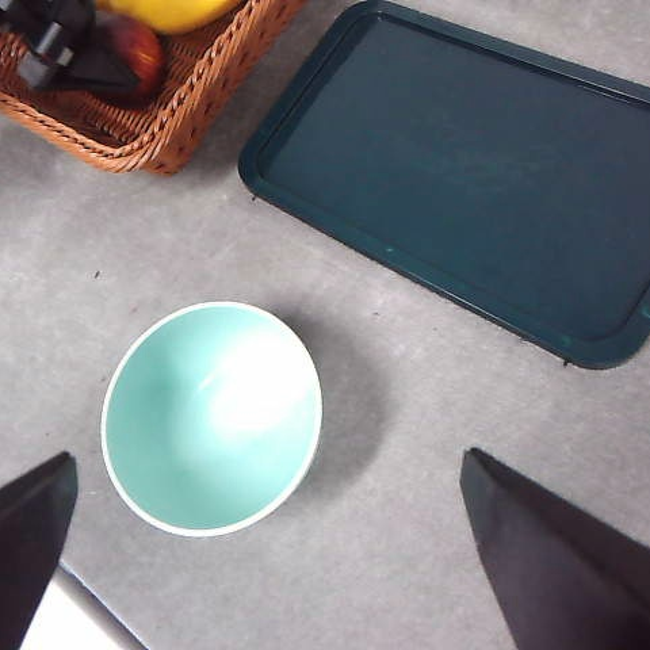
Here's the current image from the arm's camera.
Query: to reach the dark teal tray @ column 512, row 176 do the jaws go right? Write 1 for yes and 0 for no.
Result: 1
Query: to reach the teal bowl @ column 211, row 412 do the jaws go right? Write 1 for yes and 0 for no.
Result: 0
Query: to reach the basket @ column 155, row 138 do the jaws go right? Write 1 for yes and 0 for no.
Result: 0
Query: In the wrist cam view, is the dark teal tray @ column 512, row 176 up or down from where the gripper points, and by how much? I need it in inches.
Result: Up: 0.9 in.
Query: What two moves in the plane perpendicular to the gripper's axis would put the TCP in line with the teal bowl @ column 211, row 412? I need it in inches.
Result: Left: 1.4 in and down: 4.5 in.
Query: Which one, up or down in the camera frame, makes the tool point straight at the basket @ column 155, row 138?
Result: Up.
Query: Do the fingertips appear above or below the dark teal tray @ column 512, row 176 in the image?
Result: Below.
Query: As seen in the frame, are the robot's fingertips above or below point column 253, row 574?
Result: Above.
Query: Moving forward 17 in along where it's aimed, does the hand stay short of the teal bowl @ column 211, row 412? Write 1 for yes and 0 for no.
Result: 0
